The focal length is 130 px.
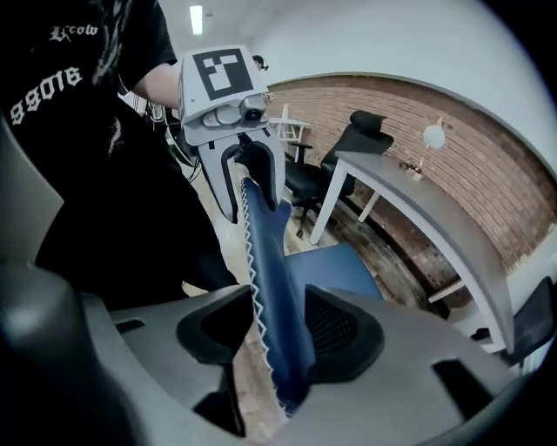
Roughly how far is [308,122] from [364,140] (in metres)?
1.174

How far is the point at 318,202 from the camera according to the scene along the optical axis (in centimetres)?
130.7

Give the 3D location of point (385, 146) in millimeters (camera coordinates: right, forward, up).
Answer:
(777, 711, 529)

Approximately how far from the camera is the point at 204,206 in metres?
1.352

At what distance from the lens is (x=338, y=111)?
1.175 metres

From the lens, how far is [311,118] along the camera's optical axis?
1.597m

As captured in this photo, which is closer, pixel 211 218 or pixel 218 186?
pixel 218 186

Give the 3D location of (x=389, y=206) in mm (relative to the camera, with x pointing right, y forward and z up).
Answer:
(1048, 1014, 132)

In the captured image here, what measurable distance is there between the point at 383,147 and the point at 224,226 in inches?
57.84

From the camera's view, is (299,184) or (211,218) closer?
(299,184)

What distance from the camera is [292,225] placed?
1.224m

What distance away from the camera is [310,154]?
1.897 metres

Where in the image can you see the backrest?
(273, 296)

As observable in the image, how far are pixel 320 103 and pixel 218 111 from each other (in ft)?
6.503

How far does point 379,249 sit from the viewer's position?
3.496ft

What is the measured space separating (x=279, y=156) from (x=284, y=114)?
8.886ft

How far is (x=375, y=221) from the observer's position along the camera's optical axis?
1197mm
